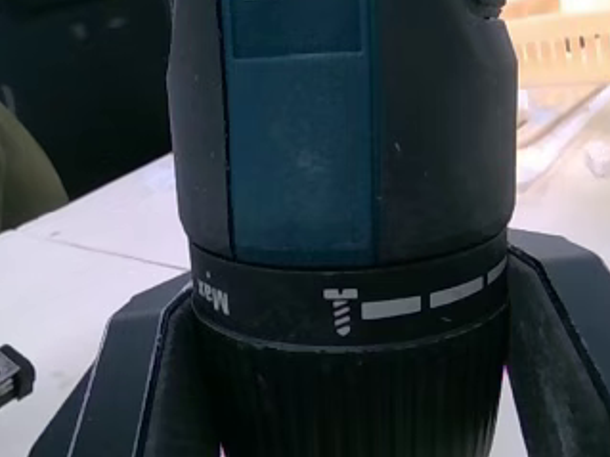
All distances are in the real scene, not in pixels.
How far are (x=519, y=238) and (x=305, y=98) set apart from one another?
0.124 ft

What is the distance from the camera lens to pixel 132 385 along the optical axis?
7.1 cm

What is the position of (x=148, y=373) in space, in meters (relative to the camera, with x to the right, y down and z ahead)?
(-0.015, 0.014, 0.073)

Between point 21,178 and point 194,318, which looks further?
point 21,178

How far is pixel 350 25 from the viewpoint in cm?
6.6

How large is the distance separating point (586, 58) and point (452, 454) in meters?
0.422

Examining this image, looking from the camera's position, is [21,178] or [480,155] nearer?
[480,155]

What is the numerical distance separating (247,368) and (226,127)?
0.025m

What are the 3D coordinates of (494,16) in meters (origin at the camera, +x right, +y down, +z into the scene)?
(0.018, -0.020, 0.073)

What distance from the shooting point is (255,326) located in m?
0.076

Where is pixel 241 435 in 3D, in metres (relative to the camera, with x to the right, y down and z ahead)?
(-0.007, 0.023, 0.084)

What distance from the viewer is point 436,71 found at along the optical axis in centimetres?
6.8

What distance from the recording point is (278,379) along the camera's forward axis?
3.02 inches

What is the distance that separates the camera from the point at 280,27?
0.068 m

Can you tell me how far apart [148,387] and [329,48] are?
3.6 centimetres

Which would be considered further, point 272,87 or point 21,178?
point 21,178

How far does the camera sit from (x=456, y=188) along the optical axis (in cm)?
7.1

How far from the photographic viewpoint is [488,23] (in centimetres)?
7.2

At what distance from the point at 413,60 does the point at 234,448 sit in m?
0.049

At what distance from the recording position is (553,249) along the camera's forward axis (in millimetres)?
87
